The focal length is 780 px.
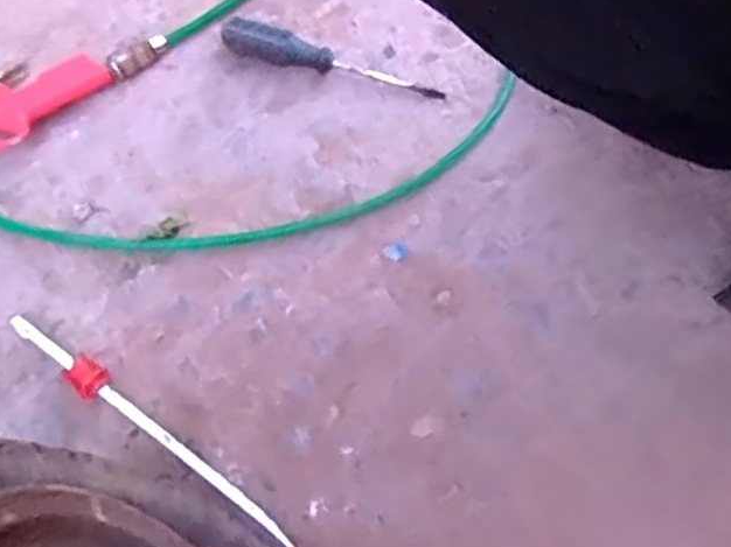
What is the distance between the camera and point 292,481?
56.1 cm

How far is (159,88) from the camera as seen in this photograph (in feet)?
2.20

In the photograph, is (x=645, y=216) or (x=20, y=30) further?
(x=20, y=30)

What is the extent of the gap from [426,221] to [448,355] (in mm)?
110

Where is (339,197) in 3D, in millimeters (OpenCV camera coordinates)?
(-21, -61, 628)

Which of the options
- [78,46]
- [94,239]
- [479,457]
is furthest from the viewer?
[78,46]

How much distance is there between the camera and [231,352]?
590 mm

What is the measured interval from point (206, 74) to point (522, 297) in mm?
327

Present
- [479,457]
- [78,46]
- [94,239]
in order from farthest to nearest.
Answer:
1. [78,46]
2. [94,239]
3. [479,457]

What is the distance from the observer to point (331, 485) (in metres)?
0.56

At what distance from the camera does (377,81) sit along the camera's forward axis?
663 millimetres

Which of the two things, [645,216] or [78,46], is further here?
[78,46]

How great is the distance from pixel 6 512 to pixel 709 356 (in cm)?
47.5

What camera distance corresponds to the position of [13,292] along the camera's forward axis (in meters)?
0.62

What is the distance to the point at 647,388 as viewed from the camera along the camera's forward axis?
575mm

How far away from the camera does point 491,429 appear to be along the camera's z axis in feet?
1.86

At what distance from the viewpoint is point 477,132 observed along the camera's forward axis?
63.6 centimetres

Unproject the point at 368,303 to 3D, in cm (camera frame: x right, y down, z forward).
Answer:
(0.2, 2.3, 59.9)

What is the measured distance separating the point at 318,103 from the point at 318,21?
8.5 centimetres

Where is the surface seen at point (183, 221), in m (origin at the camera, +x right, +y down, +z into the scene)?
(-0.144, -0.042, 0.623)

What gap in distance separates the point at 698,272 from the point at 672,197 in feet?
0.21

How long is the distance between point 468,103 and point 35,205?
1.198 feet
